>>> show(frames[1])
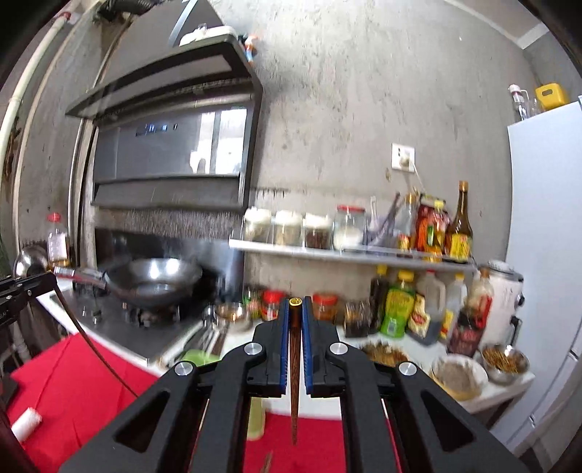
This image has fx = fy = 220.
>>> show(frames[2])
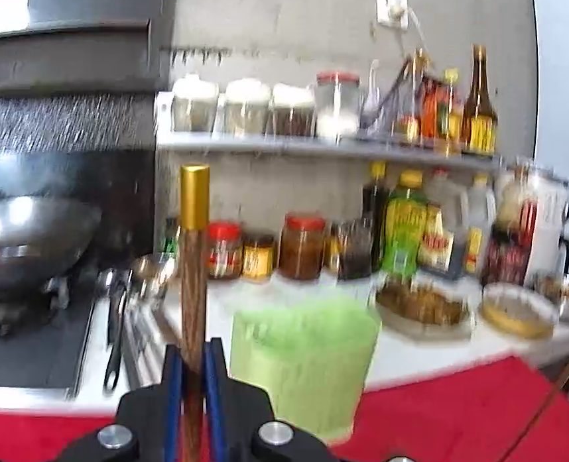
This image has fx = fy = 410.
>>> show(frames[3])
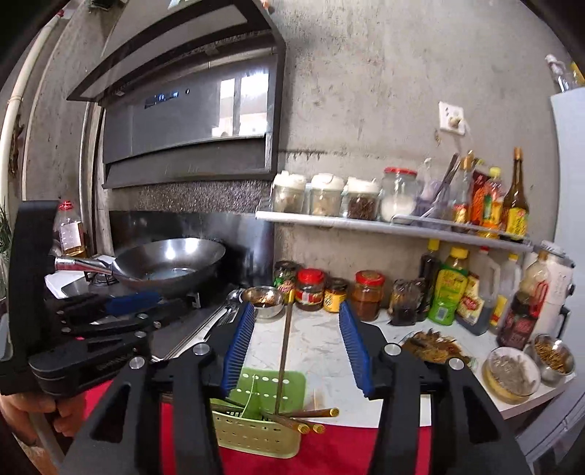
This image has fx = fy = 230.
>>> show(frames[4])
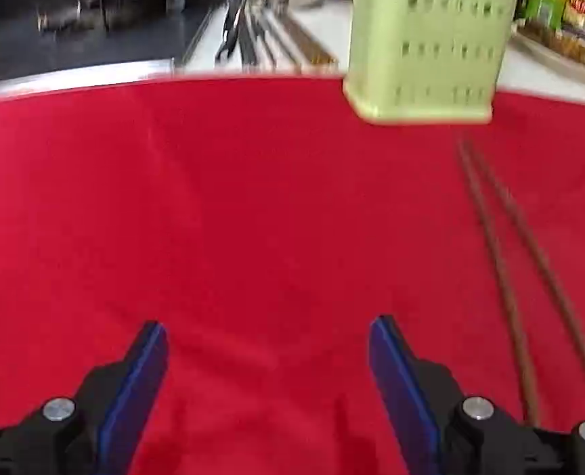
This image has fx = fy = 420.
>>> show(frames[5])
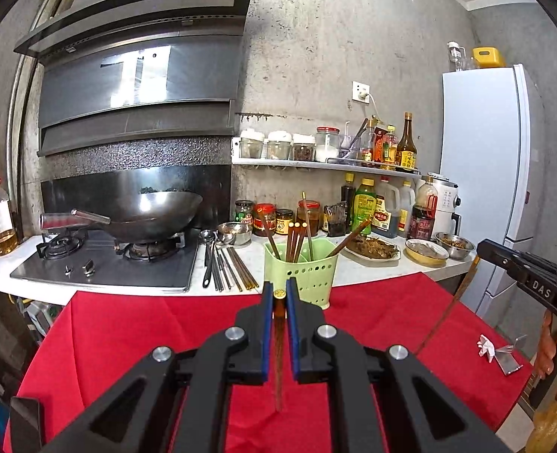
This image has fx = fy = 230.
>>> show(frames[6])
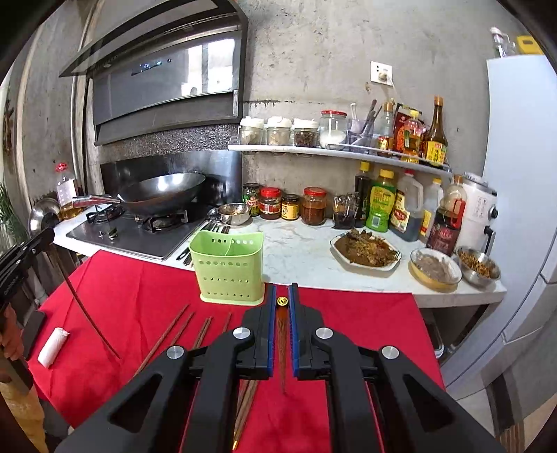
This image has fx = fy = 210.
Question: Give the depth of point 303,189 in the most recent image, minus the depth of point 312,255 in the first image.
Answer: 21.8 centimeters

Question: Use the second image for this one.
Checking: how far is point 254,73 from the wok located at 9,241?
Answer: 57.7 centimeters

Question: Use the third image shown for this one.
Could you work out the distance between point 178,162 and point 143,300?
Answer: 65.5 centimeters

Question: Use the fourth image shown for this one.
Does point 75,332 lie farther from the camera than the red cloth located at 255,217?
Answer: No

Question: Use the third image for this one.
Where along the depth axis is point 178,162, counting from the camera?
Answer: 66.9 centimeters

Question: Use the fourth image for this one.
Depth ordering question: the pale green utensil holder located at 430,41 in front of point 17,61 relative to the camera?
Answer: Yes

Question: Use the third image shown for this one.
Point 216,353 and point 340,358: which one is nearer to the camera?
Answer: Point 216,353

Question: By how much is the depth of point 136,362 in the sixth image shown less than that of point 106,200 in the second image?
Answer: 47.5 centimeters

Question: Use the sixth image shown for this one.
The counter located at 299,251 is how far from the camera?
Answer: 64.9 centimeters

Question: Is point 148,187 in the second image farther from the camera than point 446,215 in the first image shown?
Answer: Yes

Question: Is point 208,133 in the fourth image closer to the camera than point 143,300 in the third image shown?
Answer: No

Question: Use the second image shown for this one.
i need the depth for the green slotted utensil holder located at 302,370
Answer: 35.2 centimeters

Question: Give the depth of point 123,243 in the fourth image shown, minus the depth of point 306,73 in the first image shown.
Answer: -41.8 centimeters

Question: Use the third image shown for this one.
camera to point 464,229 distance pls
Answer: 45.8 centimeters

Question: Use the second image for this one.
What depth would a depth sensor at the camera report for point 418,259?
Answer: 97.0 centimeters

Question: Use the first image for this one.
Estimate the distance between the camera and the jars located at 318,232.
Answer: 64.7 centimeters

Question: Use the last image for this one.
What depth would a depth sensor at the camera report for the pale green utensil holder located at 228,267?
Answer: 39.5 centimeters

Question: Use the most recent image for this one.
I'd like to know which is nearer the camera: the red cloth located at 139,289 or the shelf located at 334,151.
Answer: The red cloth

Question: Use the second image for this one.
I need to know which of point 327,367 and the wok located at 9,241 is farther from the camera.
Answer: The wok located at 9,241

